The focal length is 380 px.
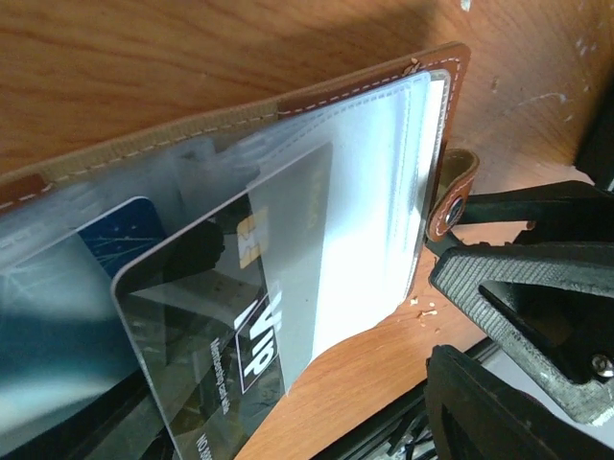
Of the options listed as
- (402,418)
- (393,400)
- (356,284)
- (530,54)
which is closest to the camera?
(356,284)

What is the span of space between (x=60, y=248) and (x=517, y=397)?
8.2 cm

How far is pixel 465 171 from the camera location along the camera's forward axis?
0.13 metres

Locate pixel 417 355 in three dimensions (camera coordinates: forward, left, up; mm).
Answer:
(297, -90, -98)

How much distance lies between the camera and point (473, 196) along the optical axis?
0.15 meters

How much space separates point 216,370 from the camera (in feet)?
0.28

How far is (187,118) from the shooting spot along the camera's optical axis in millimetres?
71

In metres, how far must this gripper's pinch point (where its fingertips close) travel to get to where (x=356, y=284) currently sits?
0.04

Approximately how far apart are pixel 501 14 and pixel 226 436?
0.16 meters

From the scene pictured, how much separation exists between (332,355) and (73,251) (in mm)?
141

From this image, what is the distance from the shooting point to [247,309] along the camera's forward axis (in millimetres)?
87

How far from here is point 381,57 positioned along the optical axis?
0.10 meters

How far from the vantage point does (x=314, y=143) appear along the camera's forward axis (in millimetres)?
83

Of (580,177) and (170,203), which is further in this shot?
(580,177)

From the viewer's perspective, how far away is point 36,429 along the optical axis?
0.07 meters

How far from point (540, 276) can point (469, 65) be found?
7.4 cm

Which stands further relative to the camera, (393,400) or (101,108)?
(393,400)

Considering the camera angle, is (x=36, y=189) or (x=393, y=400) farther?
(x=393, y=400)

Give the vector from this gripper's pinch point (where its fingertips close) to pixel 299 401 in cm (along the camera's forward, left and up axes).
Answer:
(8.9, 0.3, -4.9)

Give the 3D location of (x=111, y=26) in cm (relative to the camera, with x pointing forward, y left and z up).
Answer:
(5.7, 2.9, 3.1)

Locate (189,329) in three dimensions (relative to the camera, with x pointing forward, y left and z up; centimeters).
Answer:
(7.2, 2.2, -1.9)

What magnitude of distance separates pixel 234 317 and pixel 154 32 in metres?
0.06

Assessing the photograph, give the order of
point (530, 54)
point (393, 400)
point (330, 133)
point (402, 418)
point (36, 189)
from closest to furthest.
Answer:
1. point (36, 189)
2. point (330, 133)
3. point (530, 54)
4. point (393, 400)
5. point (402, 418)

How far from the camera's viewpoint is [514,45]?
14.1 centimetres

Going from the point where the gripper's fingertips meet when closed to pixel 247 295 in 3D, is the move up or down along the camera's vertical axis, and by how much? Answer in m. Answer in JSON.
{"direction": "up", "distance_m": 0.020}

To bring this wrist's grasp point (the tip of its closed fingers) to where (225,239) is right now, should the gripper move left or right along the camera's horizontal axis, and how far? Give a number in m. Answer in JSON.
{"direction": "left", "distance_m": 0.017}

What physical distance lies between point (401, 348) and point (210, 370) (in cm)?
20.0
